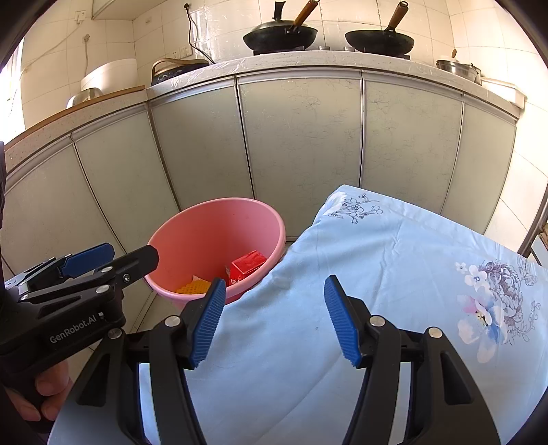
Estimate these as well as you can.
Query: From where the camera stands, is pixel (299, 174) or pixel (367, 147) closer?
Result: pixel (367, 147)
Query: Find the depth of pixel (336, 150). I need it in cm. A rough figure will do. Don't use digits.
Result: sixty-four centimetres
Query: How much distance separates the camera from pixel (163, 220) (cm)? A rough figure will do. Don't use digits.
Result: eighty-one centimetres
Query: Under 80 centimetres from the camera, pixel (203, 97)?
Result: yes
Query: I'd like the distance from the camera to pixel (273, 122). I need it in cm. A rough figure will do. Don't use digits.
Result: sixty-two centimetres
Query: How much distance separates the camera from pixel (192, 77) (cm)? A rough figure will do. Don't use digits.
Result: fifty-four centimetres
